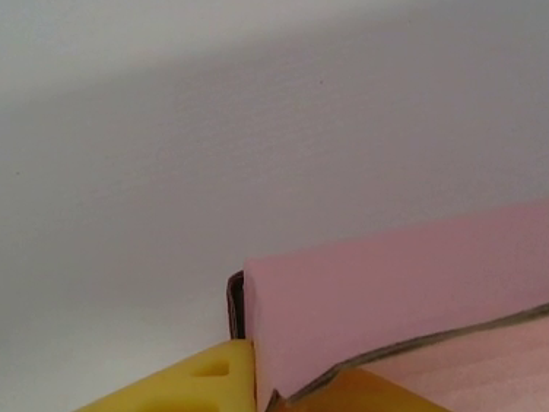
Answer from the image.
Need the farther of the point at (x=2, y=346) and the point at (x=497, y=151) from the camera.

The point at (x=497, y=151).

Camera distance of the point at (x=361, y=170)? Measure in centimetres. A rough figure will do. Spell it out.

Twenty-one centimetres.

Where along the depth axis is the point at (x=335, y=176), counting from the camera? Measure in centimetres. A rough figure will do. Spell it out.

Twenty-one centimetres.

